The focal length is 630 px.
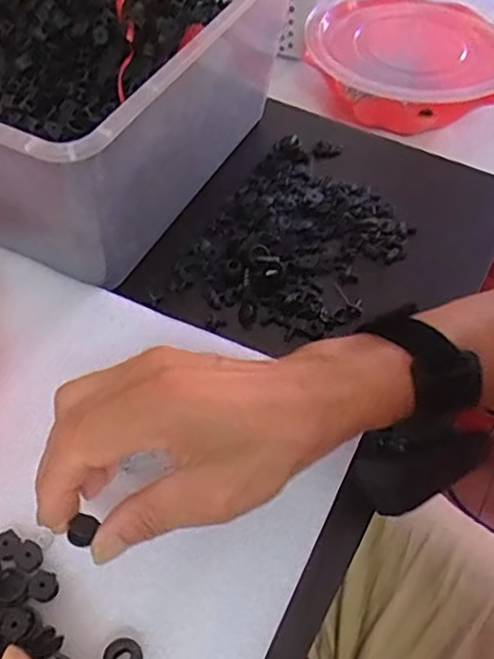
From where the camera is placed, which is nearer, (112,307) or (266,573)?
(266,573)

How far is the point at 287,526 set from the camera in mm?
327

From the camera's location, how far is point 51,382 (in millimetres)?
385

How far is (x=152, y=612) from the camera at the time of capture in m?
0.304

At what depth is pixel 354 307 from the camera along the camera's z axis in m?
0.426

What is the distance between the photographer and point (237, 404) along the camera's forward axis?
26.0 centimetres

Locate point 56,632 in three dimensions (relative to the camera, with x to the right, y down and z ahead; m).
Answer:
(-0.091, 0.144, 0.293)

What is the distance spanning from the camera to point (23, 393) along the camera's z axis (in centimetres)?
38.1

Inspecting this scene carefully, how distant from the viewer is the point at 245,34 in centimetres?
62.9

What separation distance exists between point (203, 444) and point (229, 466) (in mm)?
17

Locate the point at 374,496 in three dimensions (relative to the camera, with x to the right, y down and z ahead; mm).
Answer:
(67, 88, 328)

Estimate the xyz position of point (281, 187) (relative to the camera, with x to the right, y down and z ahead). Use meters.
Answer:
(0.027, -0.111, 0.496)

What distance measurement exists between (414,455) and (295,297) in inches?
5.80

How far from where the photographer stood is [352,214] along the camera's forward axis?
481 millimetres

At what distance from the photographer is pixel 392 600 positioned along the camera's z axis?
45.0cm

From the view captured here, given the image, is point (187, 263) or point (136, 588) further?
point (187, 263)

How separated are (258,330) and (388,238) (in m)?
0.128

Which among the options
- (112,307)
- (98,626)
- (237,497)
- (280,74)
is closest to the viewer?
(237,497)

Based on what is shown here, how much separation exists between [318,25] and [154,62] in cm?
30.4

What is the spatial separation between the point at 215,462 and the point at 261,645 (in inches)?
4.23

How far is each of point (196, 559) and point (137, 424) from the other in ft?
0.370

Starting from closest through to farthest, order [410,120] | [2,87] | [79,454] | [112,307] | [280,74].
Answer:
1. [79,454]
2. [112,307]
3. [2,87]
4. [410,120]
5. [280,74]
